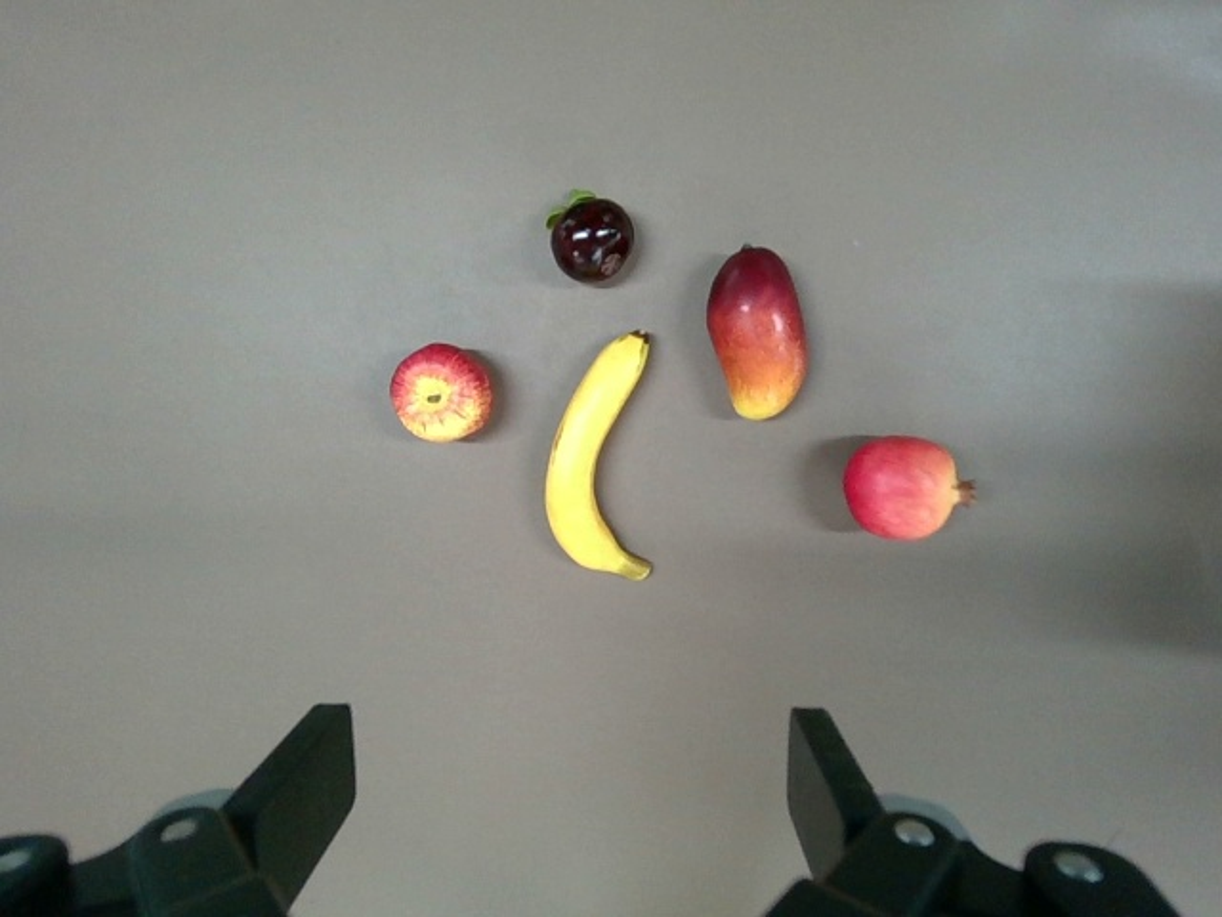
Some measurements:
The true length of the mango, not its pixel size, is 12cm.
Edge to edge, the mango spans 6cm.
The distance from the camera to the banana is 56cm.
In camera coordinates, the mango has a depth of 51cm.
